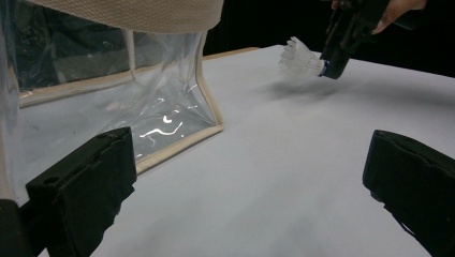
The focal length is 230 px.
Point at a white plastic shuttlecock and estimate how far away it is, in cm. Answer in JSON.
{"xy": [301, 63], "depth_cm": 34.7}
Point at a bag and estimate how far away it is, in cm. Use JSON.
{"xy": [79, 102], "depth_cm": 33.9}
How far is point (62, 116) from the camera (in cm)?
30.2
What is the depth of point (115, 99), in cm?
35.1
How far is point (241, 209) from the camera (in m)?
0.18
